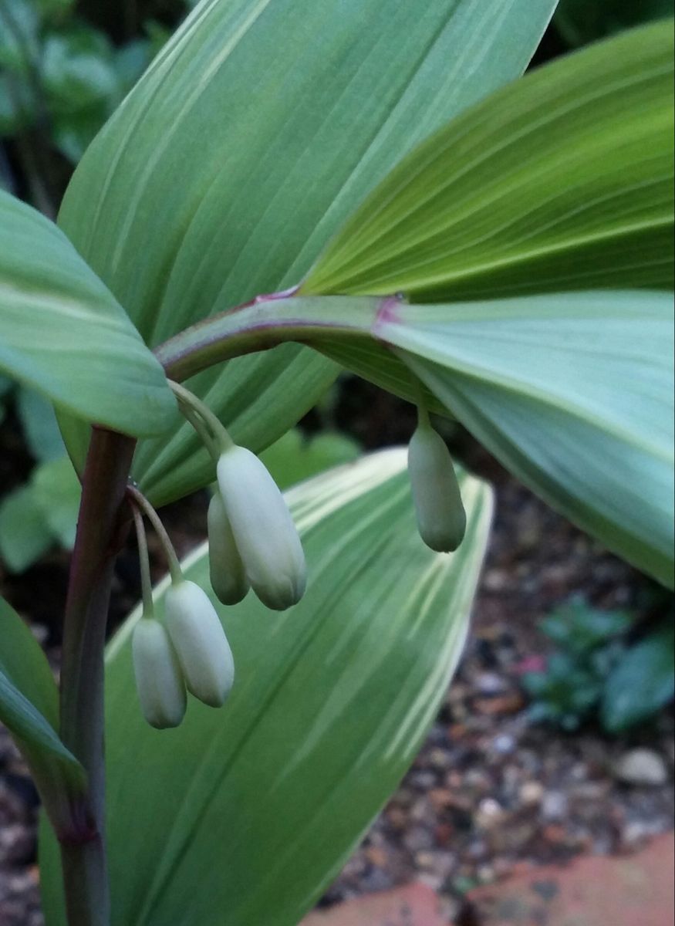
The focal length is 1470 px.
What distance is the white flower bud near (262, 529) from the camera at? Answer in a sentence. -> Seen from the camera, the white flower bud near (262, 529) lies at a depth of 183 mm.
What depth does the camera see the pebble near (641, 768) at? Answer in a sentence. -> From where the picture was taken, the pebble near (641, 768) is about 567 mm away.
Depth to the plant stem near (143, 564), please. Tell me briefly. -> The plant stem near (143, 564) sits 200 mm from the camera.
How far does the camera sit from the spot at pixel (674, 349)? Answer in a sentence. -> From the lens, the spot at pixel (674, 349) is about 157 mm away.
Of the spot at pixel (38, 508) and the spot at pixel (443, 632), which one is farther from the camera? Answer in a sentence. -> Of the spot at pixel (443, 632) and the spot at pixel (38, 508), the camera is farther from the spot at pixel (38, 508).
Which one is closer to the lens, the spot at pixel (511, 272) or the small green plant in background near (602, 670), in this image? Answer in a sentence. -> Of the spot at pixel (511, 272) and the small green plant in background near (602, 670), the shallower in depth is the spot at pixel (511, 272).
